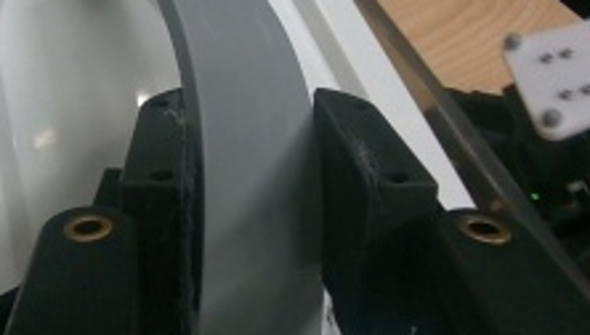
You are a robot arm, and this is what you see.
For this image, determine the depth of the spot at column 508, row 136. Roughly is fine. Don't use digits. Two hundred eighty-four millimetres
How far back from the lens is the spot at column 485, row 81? Roughly is fine. Don't use digits. Four hundred forty-eight millimetres
Of the spot at column 479, row 78 and the spot at column 83, row 229, is the latter farther from the camera? No
depth of the spot at column 479, row 131
Roughly is fine. Don't use digits. Two hundred eighty-nine millimetres
For my depth test, please say which of the spot at column 495, row 3 and the spot at column 70, row 333 is the farther object. The spot at column 495, row 3
